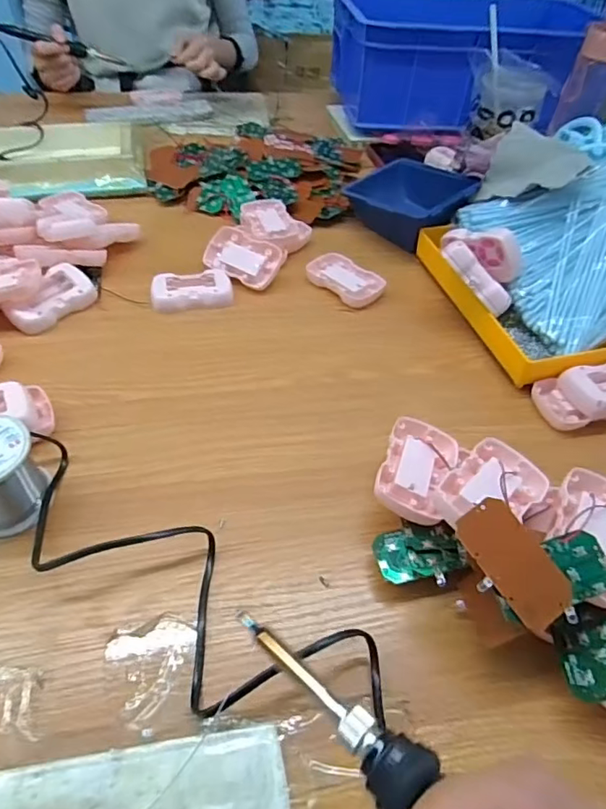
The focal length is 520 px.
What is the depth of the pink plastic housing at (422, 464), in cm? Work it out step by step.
Edge pixels: (434, 426), (403, 519)
Physical size: about 7.4 cm
Apparent size = sqrt((434 - 403)^2 + (519 - 426)^2) = 98 px
Distance = focal length * physical size / apparent size = 520 * 7.4 / 98 = 39.3 cm
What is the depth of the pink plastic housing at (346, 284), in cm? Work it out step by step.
Edge pixels: (309, 262), (378, 299)
Physical size: about 9.0 cm
Apparent size = sqrt((378 - 309)^2 + (299 - 262)^2) = 78 px
Distance = focal length * physical size / apparent size = 520 * 9.0 / 78 = 60.0 cm
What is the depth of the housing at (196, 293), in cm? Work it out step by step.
Edge pixels: (149, 293), (232, 286)
Physical size: about 9.0 cm
Apparent size = sqrt((232 - 149)^2 + (293 - 286)^2) = 83 px
Distance = focal length * physical size / apparent size = 520 * 9.0 / 83 = 56.4 cm
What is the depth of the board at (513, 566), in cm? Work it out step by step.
Edge pixels: (472, 508), (560, 617)
Physical size: about 8.3 cm
Apparent size = sqrt((560 - 472)^2 + (617 - 508)^2) = 140 px
Distance = focal length * physical size / apparent size = 520 * 8.3 / 140 = 30.8 cm
